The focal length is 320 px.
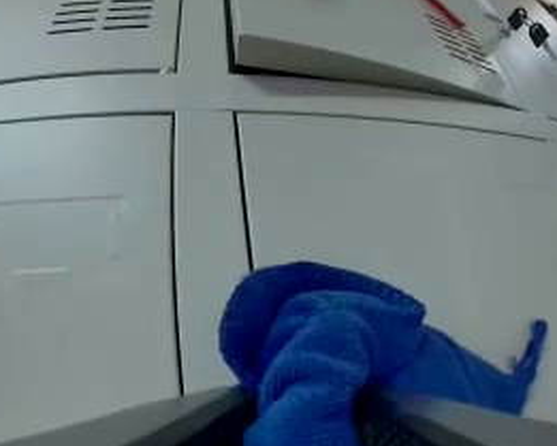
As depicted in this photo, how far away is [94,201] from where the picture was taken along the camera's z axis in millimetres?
125

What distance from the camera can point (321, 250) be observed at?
138 millimetres

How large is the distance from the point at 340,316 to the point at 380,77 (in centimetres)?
15.7

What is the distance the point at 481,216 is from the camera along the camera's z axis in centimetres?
16.8

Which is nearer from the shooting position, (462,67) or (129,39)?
(129,39)

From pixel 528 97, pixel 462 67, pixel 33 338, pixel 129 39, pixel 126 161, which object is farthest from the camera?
pixel 528 97

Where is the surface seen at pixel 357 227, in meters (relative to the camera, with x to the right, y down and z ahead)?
(0.037, 0.002, 0.147)

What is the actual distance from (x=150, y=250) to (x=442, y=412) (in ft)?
0.37

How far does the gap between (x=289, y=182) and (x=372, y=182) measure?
4.4 cm

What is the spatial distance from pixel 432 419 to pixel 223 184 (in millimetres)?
116

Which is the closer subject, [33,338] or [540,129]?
[33,338]

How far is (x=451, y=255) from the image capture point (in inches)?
5.99

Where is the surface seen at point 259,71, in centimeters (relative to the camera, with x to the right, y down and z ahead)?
(-1.1, -8.8, 17.6)

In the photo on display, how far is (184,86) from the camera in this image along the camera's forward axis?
159mm

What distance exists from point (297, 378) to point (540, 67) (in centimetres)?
42.6

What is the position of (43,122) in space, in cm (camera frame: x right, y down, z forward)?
(-11.4, -4.8, 13.3)

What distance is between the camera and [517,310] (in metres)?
0.15

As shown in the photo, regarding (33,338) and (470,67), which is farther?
(470,67)

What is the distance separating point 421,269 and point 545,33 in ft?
1.08

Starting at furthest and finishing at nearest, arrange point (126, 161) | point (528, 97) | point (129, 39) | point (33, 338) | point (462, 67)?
point (528, 97)
point (462, 67)
point (129, 39)
point (126, 161)
point (33, 338)

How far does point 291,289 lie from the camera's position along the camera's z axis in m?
0.11

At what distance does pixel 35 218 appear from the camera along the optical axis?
0.12 m

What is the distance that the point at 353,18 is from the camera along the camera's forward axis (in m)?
0.20
